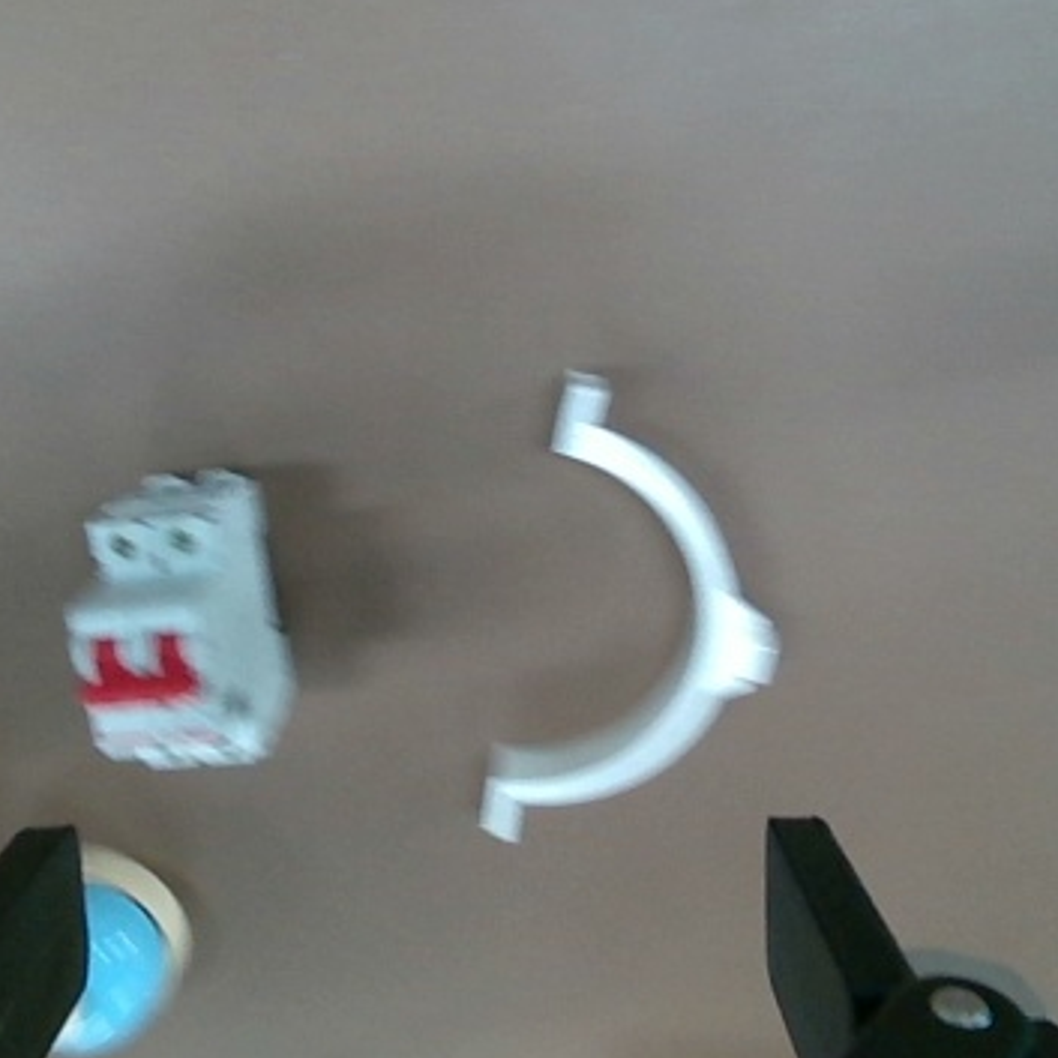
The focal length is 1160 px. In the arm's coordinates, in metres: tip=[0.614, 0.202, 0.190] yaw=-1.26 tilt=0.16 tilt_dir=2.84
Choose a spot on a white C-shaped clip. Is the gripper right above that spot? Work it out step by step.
White C-shaped clip: pixel (729, 648)
Where the gripper would land: (519, 457)
Gap right in the picture ≈ 0.064 m
Gap up in the picture ≈ -0.054 m
Picture right, in the arm's axes = (cos(yaw), sin(yaw)) = (cos(-1.26), sin(-1.26)) = (0.306, -0.952)
Picture up, in the arm's axes = (-sin(yaw), cos(yaw)) = (0.952, 0.306)
Move = gap right · picture right + gap up · picture up = 0.064 · (0.306, -0.952) + (-0.054) · (0.952, 0.306) = (-0.032, -0.077) m
Target = tip + move = (0.614, 0.202) + (-0.032, -0.077) = (0.582, 0.125) m
Length of the move = √((-0.032)² + (-0.077)²) = 0.083 m
Lined up (within 0.02 m)? 0.083 ≥ 0.02, so no
